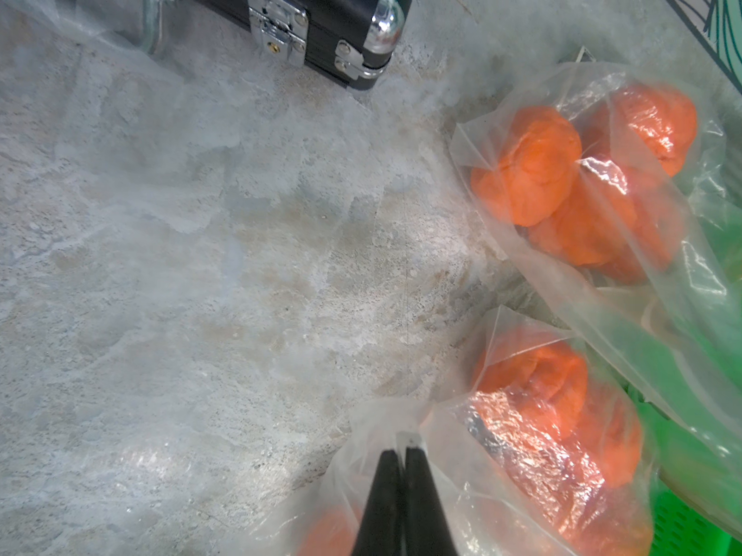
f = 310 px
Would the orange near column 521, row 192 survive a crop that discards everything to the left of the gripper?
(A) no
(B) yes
B

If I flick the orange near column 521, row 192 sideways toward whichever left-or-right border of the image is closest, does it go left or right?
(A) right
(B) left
A

